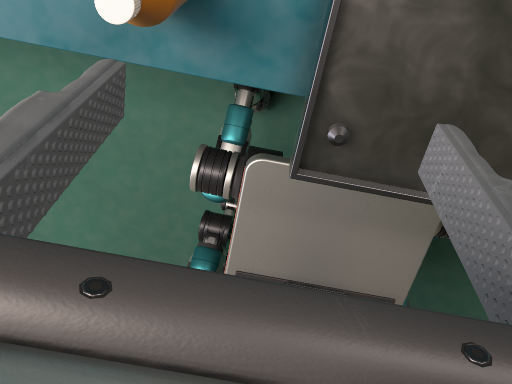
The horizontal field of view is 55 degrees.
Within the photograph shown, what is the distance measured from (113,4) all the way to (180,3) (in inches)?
4.86

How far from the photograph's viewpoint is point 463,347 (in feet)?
0.25

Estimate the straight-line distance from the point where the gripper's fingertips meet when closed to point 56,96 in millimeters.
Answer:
89

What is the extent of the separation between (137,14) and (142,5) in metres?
0.01

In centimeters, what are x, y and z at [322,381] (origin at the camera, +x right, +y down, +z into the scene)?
(0.9, 2.5, 6.5)

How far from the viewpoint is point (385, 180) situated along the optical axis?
0.67 m

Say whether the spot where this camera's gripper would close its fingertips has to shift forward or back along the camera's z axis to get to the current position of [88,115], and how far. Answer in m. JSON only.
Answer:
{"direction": "back", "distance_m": 0.045}

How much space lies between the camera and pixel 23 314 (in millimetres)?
66

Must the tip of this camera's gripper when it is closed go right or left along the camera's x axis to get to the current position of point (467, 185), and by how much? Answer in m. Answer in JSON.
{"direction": "right", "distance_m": 0.062}

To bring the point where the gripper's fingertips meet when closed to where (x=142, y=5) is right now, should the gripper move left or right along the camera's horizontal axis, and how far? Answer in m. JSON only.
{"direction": "left", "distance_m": 0.111}

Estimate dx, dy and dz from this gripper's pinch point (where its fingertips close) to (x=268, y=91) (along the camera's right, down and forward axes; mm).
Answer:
(26, -250, 1157)

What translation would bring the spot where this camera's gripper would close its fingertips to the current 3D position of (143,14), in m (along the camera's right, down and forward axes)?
(-0.113, -0.133, 0.244)

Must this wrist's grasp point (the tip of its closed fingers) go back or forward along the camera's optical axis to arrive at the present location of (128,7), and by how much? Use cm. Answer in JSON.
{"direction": "forward", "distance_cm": 19.9}

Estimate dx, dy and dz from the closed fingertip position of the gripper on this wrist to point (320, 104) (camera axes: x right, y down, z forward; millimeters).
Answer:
(73, -80, 414)

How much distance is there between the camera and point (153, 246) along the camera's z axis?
5.524 feet

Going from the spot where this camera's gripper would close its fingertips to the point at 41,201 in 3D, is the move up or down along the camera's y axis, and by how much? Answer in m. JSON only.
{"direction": "down", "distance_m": 0.033}

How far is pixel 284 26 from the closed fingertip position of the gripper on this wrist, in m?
0.43

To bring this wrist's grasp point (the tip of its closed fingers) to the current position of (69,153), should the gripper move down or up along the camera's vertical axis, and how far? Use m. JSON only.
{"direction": "down", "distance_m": 0.019}

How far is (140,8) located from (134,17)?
0.053ft

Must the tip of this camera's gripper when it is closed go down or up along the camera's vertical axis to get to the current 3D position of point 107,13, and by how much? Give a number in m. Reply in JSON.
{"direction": "up", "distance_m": 0.119}
